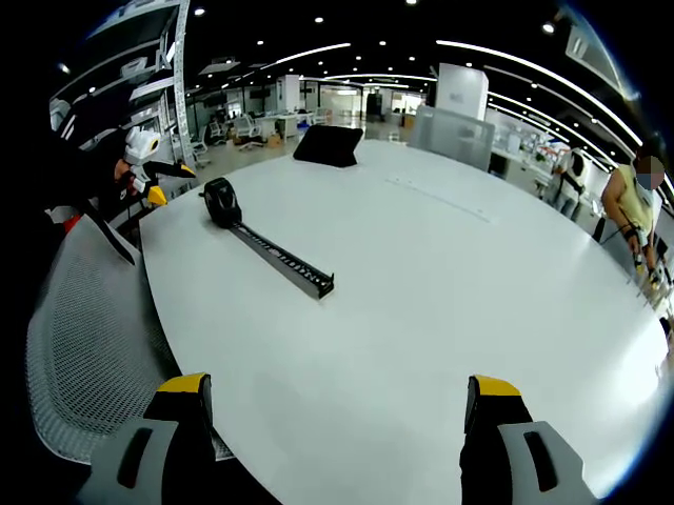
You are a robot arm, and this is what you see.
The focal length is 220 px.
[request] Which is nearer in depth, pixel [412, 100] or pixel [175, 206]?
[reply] Pixel [175, 206].
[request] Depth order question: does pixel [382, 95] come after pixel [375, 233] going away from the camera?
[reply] Yes.
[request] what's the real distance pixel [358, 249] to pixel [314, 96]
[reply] 616.4 cm.
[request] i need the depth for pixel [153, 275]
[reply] 27.8 cm.
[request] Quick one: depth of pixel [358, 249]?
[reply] 32.1 cm.
